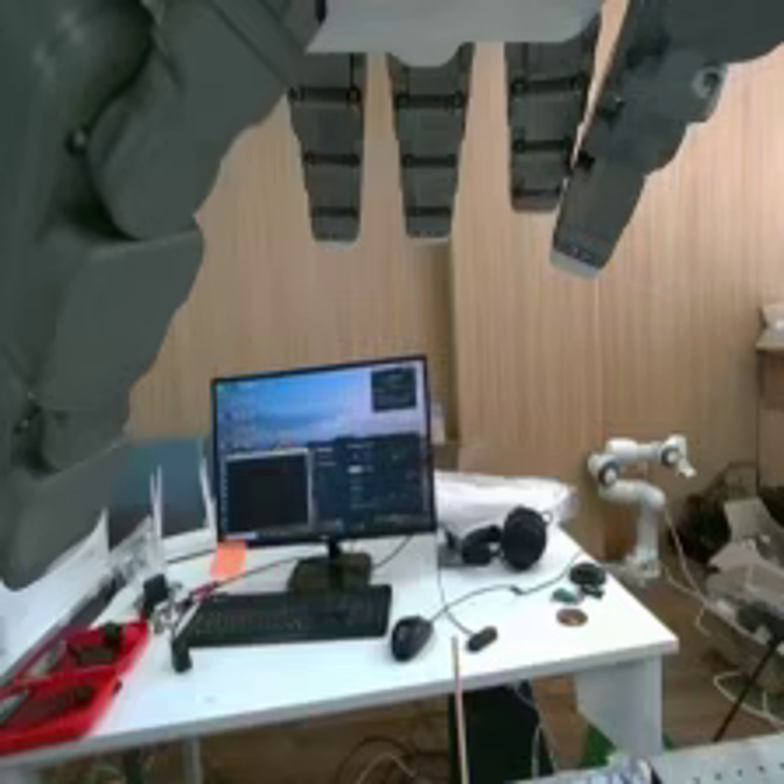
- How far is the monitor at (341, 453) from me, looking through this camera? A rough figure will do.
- 119cm
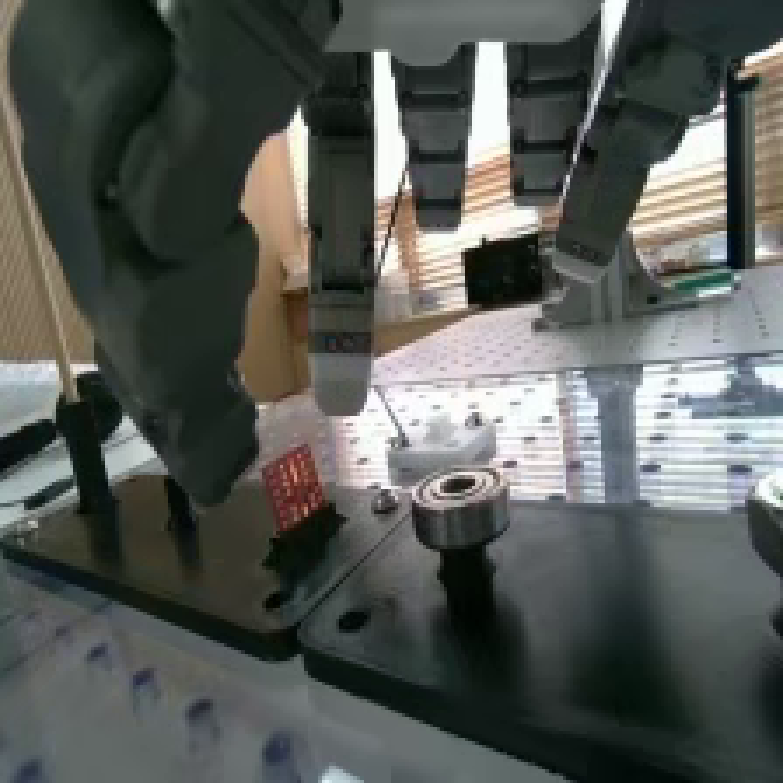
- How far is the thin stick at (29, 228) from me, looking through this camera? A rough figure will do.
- 22cm
